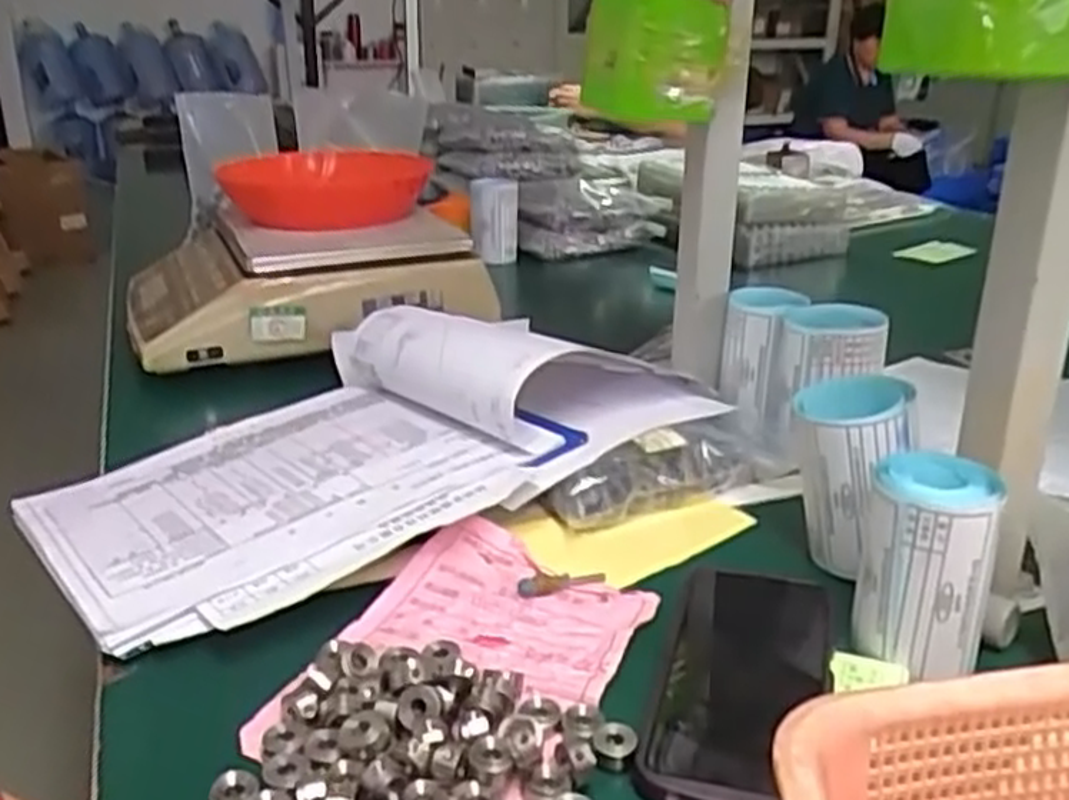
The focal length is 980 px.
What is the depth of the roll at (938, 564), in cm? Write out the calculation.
Edge pixels: (948, 454), (910, 680)
Physical size: about 11.4 cm
Size in the image = sqrt((948 - 910)^2 + (680 - 454)^2) = 229 px
Depth = focal length * physical size / size in the image = 980 * 11.4 / 229 = 48.8 cm
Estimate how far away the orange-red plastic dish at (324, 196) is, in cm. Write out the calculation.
Edge pixels: (216, 180), (433, 166)
Physical size: about 22.9 cm
Size in the image = sqrt((433 - 216)^2 + (180 - 166)^2) = 217 px
Depth = focal length * physical size / size in the image = 980 * 22.9 / 217 = 103.4 cm
